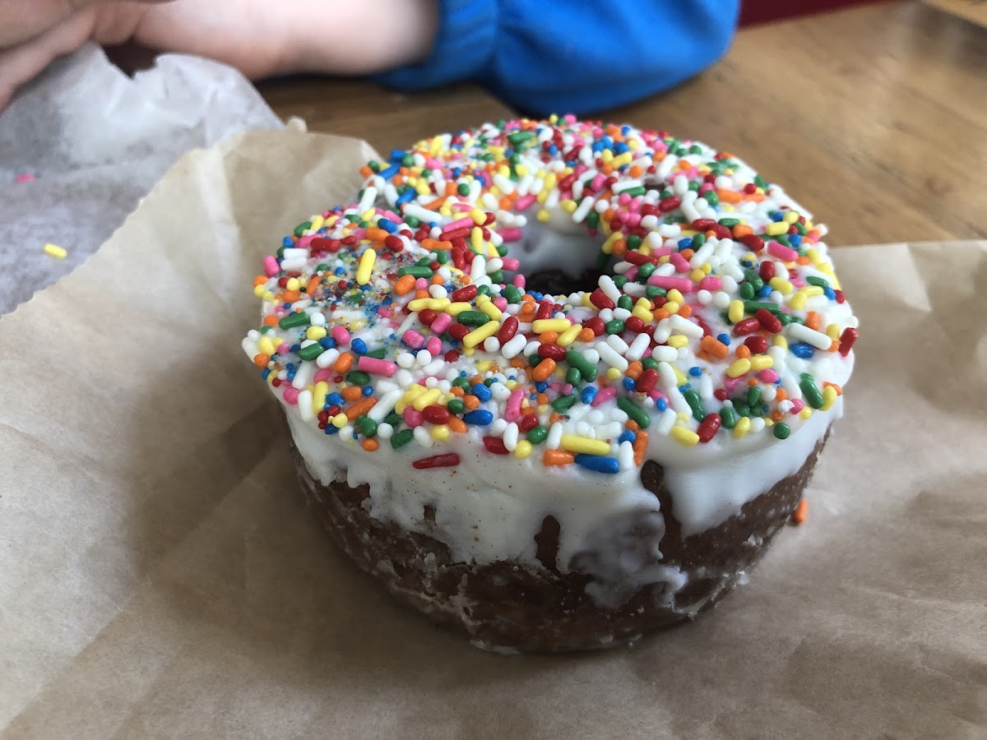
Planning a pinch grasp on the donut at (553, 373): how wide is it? 0.083 meters.
